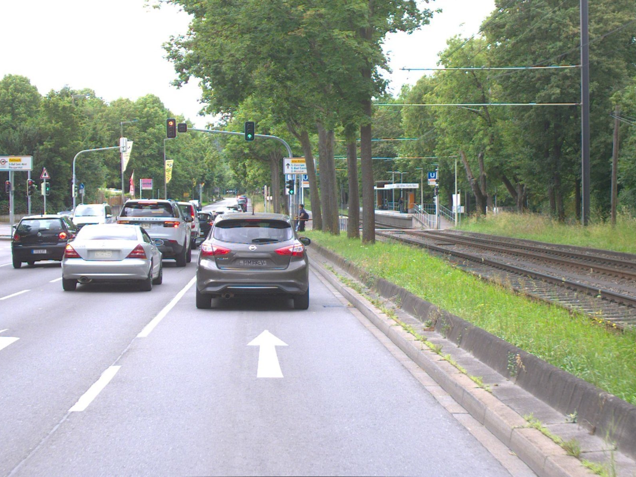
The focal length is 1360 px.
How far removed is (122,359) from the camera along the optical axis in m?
14.3

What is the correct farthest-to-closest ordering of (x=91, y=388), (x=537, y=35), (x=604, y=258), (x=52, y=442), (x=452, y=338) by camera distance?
1. (x=537, y=35)
2. (x=604, y=258)
3. (x=452, y=338)
4. (x=91, y=388)
5. (x=52, y=442)

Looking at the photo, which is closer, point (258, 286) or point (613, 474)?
point (613, 474)

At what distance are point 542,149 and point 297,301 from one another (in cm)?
4693

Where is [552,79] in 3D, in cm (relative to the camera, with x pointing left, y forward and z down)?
(-1083, 6305, -729)

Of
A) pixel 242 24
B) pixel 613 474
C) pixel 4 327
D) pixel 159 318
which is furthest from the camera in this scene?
pixel 242 24

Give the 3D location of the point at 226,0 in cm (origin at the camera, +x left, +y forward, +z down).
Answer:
(261, 3892, -675)

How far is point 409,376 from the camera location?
12.9 m

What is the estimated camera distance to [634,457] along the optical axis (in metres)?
7.62

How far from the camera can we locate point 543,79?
209ft

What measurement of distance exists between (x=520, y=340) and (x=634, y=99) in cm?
4386

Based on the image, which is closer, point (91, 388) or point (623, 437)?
point (623, 437)

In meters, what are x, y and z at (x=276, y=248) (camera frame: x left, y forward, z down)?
(0.63, 20.26, 0.15)

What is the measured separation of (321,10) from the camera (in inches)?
1550

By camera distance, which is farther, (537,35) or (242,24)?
(537,35)

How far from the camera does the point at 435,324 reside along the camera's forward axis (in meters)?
16.6

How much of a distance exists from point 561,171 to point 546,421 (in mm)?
58102

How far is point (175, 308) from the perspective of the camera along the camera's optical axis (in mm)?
21695

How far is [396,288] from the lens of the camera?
72.3 feet

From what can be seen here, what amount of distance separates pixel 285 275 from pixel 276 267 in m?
0.19

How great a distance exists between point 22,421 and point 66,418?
366 millimetres

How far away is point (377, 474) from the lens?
8122mm

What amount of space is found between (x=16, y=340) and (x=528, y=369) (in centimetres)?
764
